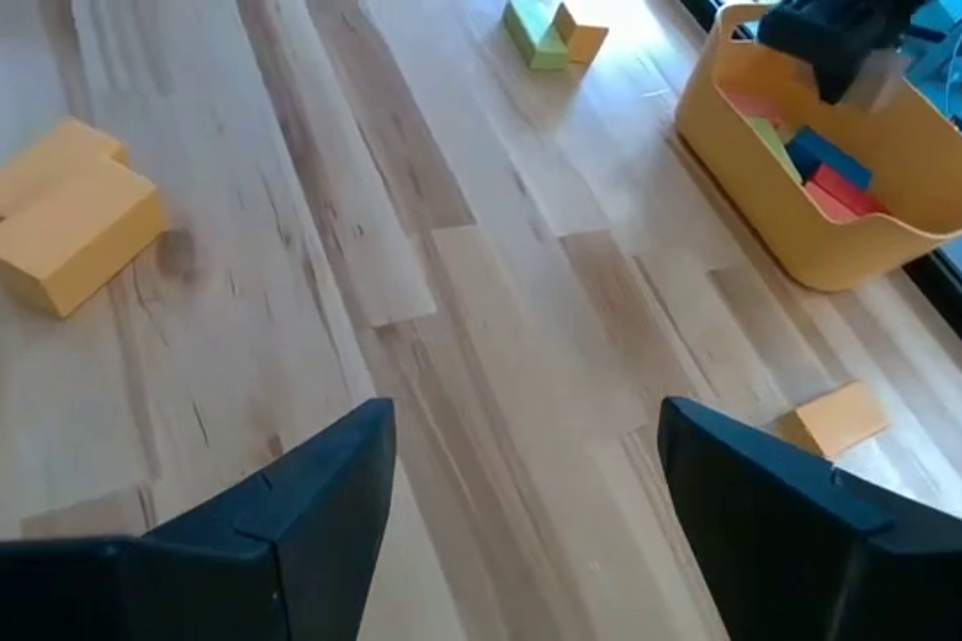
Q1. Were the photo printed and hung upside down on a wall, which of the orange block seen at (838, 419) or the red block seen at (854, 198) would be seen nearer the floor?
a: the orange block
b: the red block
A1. b

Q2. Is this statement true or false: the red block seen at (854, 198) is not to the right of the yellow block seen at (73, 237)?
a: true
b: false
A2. b

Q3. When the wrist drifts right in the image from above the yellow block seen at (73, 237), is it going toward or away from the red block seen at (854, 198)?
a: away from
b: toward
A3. b

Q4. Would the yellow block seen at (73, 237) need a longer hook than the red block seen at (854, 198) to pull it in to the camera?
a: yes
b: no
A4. b

